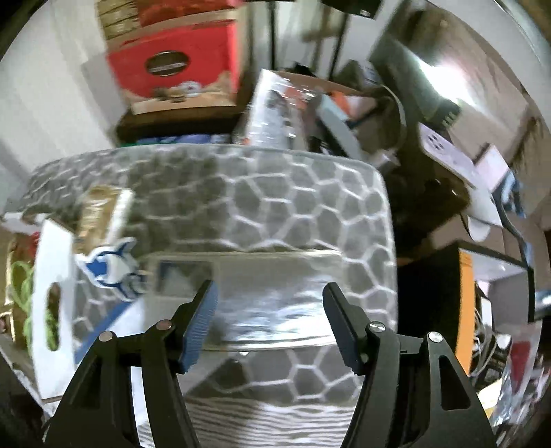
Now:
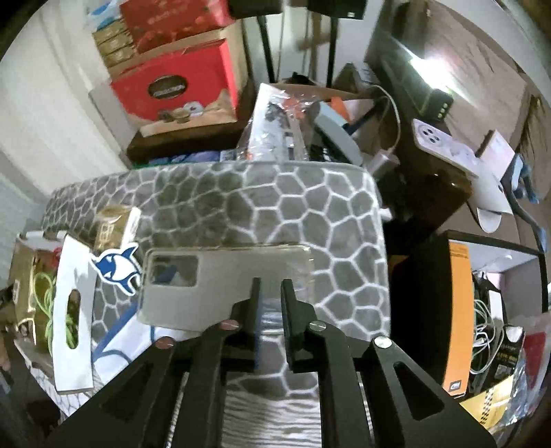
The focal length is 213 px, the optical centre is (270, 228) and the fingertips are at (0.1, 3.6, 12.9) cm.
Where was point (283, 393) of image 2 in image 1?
[290, 398]
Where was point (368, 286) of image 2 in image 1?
[378, 289]
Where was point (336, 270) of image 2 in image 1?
[348, 271]
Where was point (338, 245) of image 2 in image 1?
[350, 245]
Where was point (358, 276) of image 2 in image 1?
[369, 278]
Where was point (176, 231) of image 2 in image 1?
[173, 219]
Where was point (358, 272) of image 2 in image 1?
[369, 274]
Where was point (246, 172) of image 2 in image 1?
[255, 159]
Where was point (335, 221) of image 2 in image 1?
[347, 219]
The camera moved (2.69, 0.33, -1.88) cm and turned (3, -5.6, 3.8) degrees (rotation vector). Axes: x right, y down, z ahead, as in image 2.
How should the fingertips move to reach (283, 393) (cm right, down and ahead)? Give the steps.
In image 1: (290, 398)
Lens distortion: too large to triangulate
Depth by eye ≈ 13.8 cm
Right of the camera ≈ 1.1 cm
Down from the camera ≈ 13.7 cm
Offset = (right, down, depth) − fingertips = (1.1, 13.7, 13.8) − (0.1, 3.6, 12.9) = (1.0, 10.1, 0.9) cm
If I closed now, would that point be between the fingertips? no
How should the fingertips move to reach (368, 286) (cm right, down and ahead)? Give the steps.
In image 1: (378, 289)
Lens distortion: too large to triangulate
Depth by eye ≈ 17.2 cm
Right of the camera ≈ 8.8 cm
Down from the camera ≈ 5.3 cm
Offset = (right, down, depth) − fingertips = (8.8, 5.3, 17.2) − (0.1, 3.6, 12.9) = (8.7, 1.7, 4.3) cm
If I closed now, would that point be between the fingertips? no
